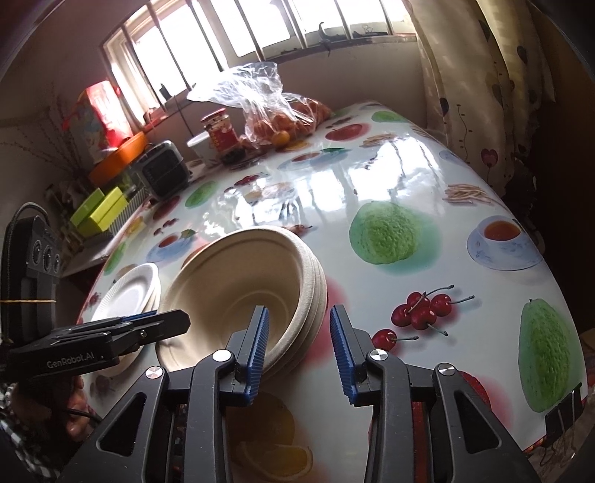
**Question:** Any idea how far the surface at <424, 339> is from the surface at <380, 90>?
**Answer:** 708 mm

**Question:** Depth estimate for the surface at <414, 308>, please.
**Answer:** 152 mm

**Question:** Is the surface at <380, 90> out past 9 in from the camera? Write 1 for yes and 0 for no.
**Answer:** 1

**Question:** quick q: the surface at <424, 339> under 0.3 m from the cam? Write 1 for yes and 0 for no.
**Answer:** 1

